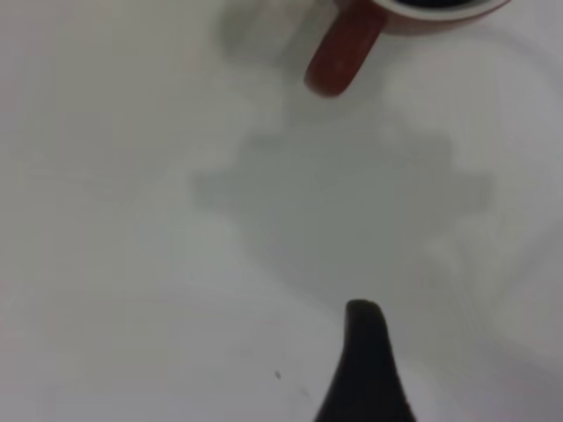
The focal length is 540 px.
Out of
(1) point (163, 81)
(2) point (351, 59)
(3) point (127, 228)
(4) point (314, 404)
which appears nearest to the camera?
(2) point (351, 59)

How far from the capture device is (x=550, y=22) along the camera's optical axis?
26.5cm

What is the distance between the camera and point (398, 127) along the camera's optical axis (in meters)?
0.287

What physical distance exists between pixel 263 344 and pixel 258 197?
0.096 m

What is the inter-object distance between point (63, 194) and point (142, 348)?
0.353 feet

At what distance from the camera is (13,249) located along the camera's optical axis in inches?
12.82

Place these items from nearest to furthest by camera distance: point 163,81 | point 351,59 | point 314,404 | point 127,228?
point 351,59 → point 163,81 → point 127,228 → point 314,404

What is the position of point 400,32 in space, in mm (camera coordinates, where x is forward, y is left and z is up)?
(270, -56, 92)

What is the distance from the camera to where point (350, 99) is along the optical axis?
283 mm

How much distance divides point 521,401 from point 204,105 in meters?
0.262

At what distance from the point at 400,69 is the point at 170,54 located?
0.119 metres

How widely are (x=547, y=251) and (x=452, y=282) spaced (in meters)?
0.054

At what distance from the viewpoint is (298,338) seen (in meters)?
0.334

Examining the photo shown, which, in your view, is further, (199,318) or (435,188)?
(199,318)

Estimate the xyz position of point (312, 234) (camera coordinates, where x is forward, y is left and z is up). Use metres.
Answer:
(0.310, -0.015, -0.010)

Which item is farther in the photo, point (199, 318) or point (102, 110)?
point (199, 318)

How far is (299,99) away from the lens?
0.285 m

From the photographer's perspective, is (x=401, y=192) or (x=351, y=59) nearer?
(x=351, y=59)

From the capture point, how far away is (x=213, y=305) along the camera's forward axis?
1.082 feet

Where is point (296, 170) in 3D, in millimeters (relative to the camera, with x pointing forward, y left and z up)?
(298, -5, 26)

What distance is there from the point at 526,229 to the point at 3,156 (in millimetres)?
295

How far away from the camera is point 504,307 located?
12.49 inches

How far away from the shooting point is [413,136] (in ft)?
0.944
